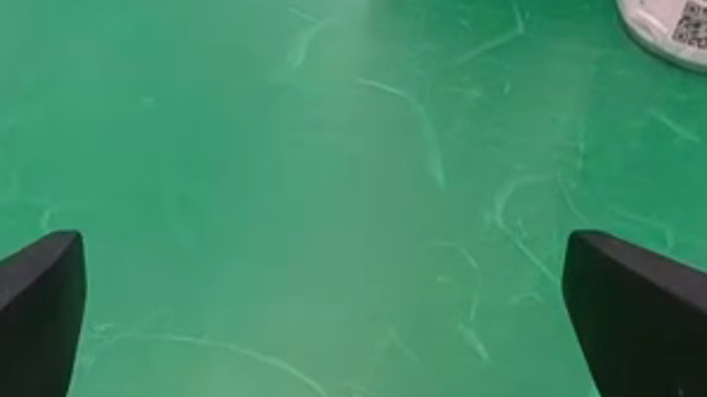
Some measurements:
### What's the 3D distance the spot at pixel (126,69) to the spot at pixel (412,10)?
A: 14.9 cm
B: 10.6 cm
B

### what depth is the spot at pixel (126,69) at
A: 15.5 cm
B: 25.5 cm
B

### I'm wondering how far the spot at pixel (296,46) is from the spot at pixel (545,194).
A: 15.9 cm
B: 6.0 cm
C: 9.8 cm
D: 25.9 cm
C

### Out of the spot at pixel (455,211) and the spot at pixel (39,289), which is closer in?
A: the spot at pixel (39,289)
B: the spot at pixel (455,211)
A

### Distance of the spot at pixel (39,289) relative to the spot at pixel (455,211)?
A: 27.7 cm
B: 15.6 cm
B

